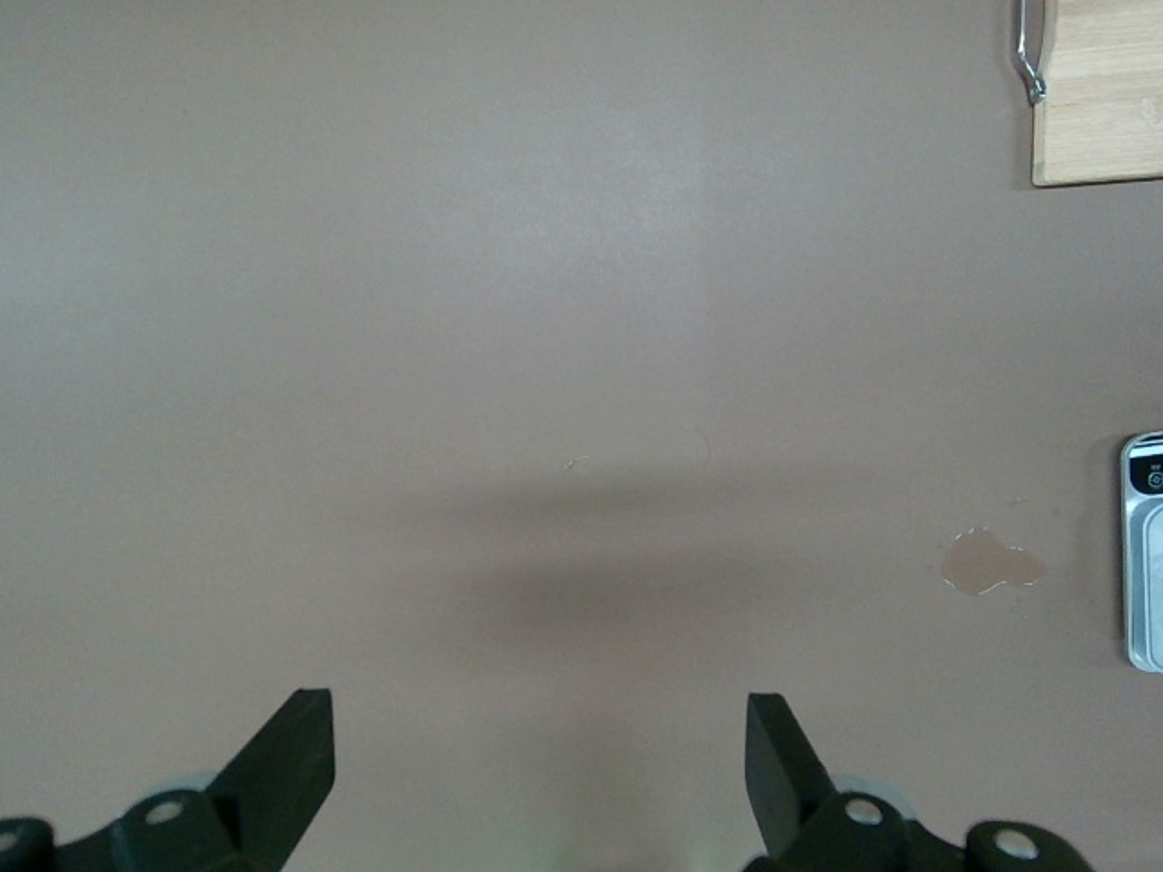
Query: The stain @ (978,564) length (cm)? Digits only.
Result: 6.8
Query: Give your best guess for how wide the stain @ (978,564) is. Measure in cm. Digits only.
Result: 4.6
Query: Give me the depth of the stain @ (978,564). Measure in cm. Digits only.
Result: 59.5
